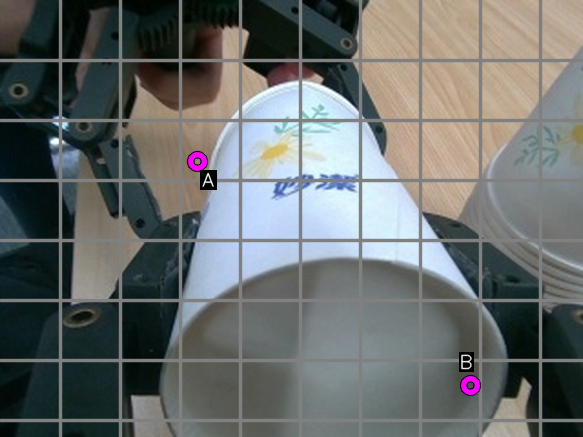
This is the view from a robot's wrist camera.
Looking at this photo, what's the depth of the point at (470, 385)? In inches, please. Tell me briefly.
Close to 3.0 inches.
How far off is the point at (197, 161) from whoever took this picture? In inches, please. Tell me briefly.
Close to 12.5 inches.
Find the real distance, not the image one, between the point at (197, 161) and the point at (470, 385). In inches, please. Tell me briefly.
About 10.9 inches, straight-line.
